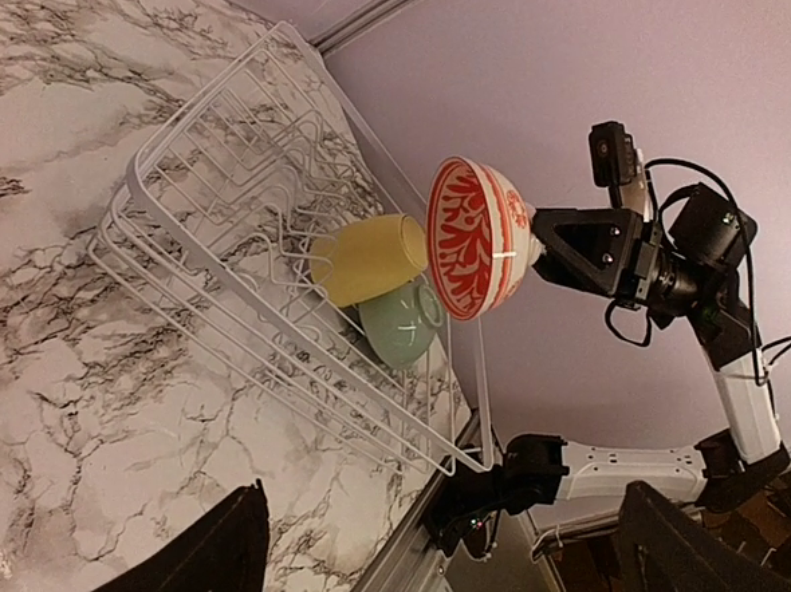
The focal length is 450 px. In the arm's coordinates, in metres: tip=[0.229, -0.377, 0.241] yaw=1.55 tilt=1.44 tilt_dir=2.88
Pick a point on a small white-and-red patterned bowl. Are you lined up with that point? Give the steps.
Small white-and-red patterned bowl: pixel (484, 247)
Spot straight below the gripper: (76, 535)
Error right in the picture ≈ 0.070 m
Error up in the picture ≈ 0.187 m
Picture right, in the arm's axes = (cos(yaw), sin(yaw)) = (cos(1.55), sin(1.55)) = (0.021, 1.000)
Picture up, in the arm's axes = (-sin(yaw), cos(yaw)) = (-1.000, 0.021)
Move = error right · picture right + error up · picture up = 0.070 · (0.021, 1.000) + 0.187 · (-1.000, 0.021) = (-0.186, 0.074) m
Target = tip + move = (0.229, -0.377) + (-0.186, 0.074) = (0.043, -0.303) m
Length of the move = √((-0.186)² + 0.074²) = 0.200 m
Lined up (within 0.02 m)? 0.200 ≥ 0.02, so no
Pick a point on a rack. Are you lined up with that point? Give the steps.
Rack: pixel (219, 210)
Spot straight below the gripper: (76, 535)
Error right in the picture ≈ -0.014 m (measured in the arm's xy plane; from this camera angle, the point appears right of the landing spot)
Error up in the picture ≈ 0.299 m
Picture right, in the arm's axes = (cos(yaw), sin(yaw)) = (cos(1.55), sin(1.55)) = (0.021, 1.000)
Picture up, in the arm's axes = (-sin(yaw), cos(yaw)) = (-1.000, 0.021)
Move = error right · picture right + error up · picture up = -0.014 · (0.021, 1.000) + 0.299 · (-1.000, 0.021) = (-0.299, -0.008) m
Target = tip + move = (0.229, -0.377) + (-0.299, -0.008) = (-0.070, -0.385) m
Length of the move = √((-0.299)² + (-0.008)²) = 0.299 m
Lined up (within 0.02 m)? 0.299 ≥ 0.02, so no
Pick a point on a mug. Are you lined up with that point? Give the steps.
Mug: pixel (373, 256)
Spot straight below the gripper: (76, 535)
Error right in the picture ≈ 0.105 m
Error up in the picture ≈ 0.298 m
Picture right, in the arm's axes = (cos(yaw), sin(yaw)) = (cos(1.55), sin(1.55)) = (0.021, 1.000)
Picture up, in the arm's axes = (-sin(yaw), cos(yaw)) = (-1.000, 0.021)
Move = error right · picture right + error up · picture up = 0.105 · (0.021, 1.000) + 0.298 · (-1.000, 0.021) = (-0.296, 0.111) m
Target = tip + move = (0.229, -0.377) + (-0.296, 0.111) = (-0.067, -0.266) m
Length of the move = √((-0.296)² + 0.111²) = 0.316 m
Lined up (within 0.02 m)? 0.316 ≥ 0.02, so no
